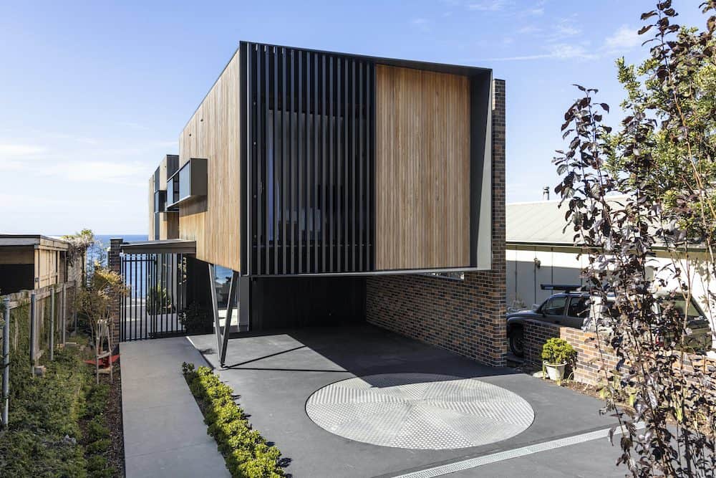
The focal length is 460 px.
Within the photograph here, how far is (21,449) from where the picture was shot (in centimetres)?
462

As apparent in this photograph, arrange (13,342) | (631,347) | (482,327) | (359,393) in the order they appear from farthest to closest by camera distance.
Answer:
1. (482,327)
2. (359,393)
3. (13,342)
4. (631,347)

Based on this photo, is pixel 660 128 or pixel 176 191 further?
pixel 176 191

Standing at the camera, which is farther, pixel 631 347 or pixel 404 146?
pixel 404 146

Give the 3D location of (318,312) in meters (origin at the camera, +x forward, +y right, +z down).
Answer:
(14.90, -1.28, 2.36)

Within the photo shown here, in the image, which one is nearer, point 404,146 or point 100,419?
point 100,419

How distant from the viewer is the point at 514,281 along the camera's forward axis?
60.1ft

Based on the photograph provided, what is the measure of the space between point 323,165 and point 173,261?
12.5 meters

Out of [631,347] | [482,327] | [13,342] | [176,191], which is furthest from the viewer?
[176,191]

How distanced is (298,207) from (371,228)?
144 centimetres

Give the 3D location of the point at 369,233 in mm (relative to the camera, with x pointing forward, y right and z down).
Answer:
(8594, 220, -107)

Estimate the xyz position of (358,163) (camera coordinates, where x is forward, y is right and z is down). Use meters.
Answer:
(8.52, 0.01, -1.40)

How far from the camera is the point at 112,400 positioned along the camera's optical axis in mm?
7922

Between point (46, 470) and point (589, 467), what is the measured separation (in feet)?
19.1

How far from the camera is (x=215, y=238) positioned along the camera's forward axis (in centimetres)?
995

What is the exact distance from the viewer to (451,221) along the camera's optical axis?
9.35m

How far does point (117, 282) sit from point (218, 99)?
4718 mm

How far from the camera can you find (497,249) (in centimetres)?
943

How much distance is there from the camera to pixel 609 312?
93.6 inches

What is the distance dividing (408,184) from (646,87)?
4797mm

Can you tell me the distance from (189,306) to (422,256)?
9.37m

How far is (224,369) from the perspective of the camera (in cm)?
966

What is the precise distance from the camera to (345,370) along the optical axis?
31.5 ft
